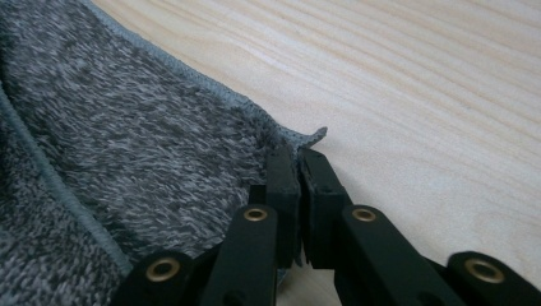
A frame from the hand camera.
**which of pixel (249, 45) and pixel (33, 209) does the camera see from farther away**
pixel (249, 45)

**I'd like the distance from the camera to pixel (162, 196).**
~9.8 centimetres

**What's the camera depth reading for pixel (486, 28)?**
~13.2 centimetres

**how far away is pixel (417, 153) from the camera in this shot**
~11.4 centimetres

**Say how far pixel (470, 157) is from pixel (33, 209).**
~16.7 centimetres

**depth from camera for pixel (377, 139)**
~11.8 centimetres

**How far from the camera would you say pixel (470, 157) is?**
~11.1 centimetres

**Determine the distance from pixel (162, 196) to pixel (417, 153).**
~10.1 centimetres

